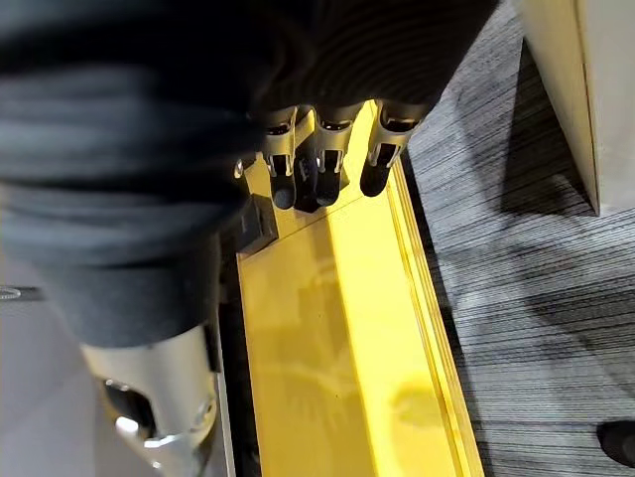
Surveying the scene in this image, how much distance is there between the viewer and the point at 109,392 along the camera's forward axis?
0.06 metres

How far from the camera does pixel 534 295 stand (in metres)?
0.50

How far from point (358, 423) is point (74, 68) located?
1.700ft

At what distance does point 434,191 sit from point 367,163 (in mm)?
536

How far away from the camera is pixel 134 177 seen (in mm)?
46

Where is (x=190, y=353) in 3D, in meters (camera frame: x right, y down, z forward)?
(-0.026, 0.023, 0.067)

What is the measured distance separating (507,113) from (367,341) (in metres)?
0.47

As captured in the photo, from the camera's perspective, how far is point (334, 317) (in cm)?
50.8

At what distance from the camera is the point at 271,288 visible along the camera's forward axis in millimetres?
633

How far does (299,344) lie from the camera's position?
1.845ft

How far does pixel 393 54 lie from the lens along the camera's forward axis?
0.199ft

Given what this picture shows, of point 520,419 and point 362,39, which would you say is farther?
point 520,419

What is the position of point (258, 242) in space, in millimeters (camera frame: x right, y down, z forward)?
(-105, -17, 637)

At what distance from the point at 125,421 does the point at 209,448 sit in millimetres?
28

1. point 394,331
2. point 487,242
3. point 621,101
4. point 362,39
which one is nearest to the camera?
point 362,39

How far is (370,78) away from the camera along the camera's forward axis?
0.07m

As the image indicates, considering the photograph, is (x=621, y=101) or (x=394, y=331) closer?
(x=621, y=101)

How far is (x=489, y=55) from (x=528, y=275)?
0.41 metres

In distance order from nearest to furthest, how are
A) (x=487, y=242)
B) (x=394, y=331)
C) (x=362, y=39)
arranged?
(x=362, y=39)
(x=394, y=331)
(x=487, y=242)

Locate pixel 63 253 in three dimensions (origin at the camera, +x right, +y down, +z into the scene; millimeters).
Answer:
(-38, 0, 47)

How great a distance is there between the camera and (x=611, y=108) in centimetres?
17.1
